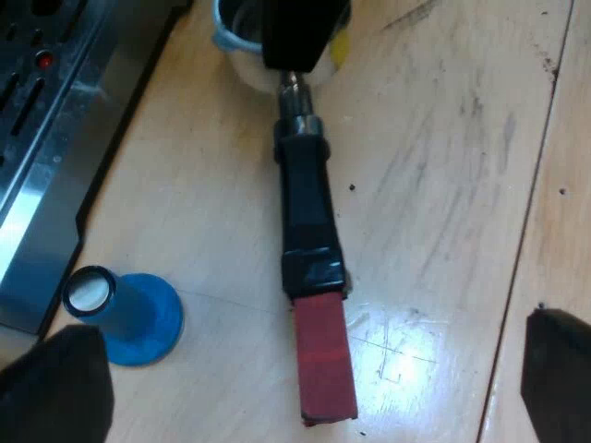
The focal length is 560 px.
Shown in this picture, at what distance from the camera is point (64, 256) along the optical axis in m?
0.31

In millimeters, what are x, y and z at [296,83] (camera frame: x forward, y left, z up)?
(253, 3, 69)

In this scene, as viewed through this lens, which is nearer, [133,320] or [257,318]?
[133,320]

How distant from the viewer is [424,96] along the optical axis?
35.6 cm

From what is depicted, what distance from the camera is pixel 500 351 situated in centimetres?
29.8

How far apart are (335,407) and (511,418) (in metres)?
0.13

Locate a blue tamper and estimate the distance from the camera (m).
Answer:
[129, 314], 0.271 m

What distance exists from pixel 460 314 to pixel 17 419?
0.843ft

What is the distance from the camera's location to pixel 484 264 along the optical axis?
1.036ft

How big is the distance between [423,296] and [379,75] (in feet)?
0.49

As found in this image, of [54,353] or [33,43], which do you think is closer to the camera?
[54,353]

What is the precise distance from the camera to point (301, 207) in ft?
0.77

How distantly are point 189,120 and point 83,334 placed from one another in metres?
0.27

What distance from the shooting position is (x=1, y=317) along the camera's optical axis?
0.904 feet

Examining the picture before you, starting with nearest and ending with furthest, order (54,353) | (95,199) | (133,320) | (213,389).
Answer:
(54,353) < (133,320) < (213,389) < (95,199)

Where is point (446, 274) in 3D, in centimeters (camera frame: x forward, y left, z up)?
(31.5, -8.1, -2.2)

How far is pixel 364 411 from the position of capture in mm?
292

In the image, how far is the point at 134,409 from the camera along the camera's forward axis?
29.9 centimetres
